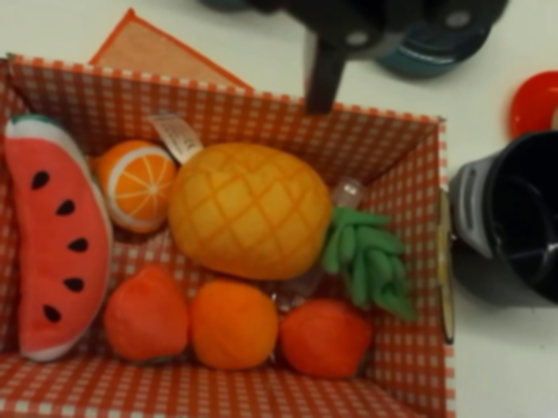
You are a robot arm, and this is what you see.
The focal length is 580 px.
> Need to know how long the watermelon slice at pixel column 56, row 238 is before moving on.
Approximately 13.1 centimetres.
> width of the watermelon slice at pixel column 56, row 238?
Approximately 5.0 centimetres.
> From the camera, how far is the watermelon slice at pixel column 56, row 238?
Approximately 32.0 centimetres.
